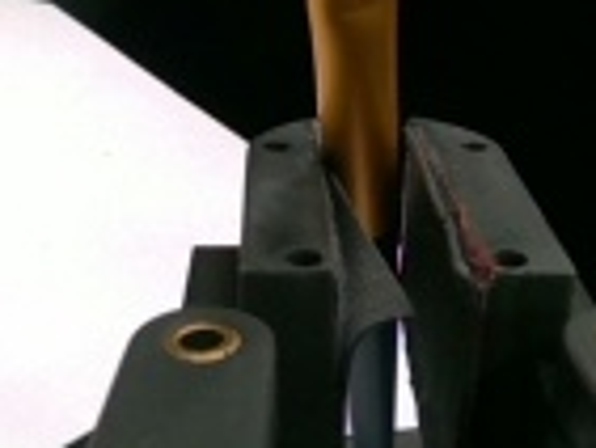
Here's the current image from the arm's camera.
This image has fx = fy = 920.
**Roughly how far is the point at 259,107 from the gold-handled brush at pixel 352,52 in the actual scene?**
131.4 centimeters

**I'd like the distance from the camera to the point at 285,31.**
135.4 centimeters

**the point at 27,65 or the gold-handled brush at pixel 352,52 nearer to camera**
the gold-handled brush at pixel 352,52

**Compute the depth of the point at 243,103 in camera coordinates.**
141.1 centimeters

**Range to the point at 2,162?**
40.5 centimeters

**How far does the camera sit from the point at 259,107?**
139.6 centimeters

